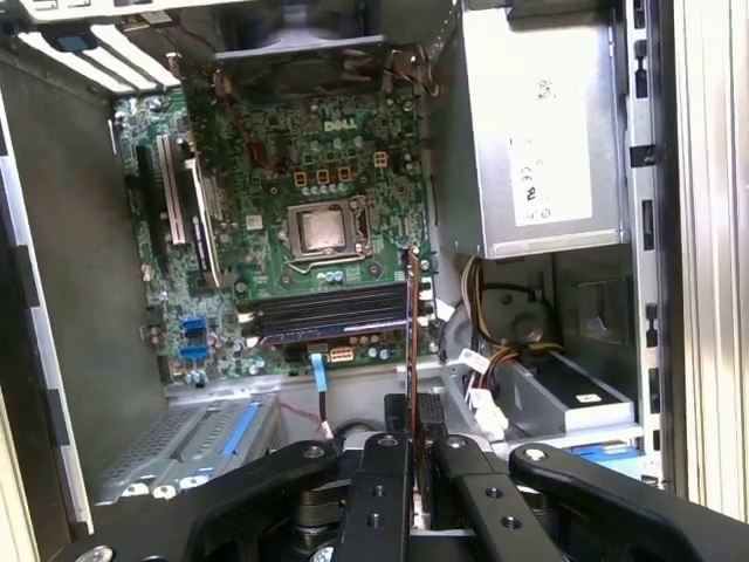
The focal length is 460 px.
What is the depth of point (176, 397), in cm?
41.2
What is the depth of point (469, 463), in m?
0.11
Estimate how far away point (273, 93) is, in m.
0.31
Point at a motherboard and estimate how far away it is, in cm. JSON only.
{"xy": [279, 213], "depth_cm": 38.8}
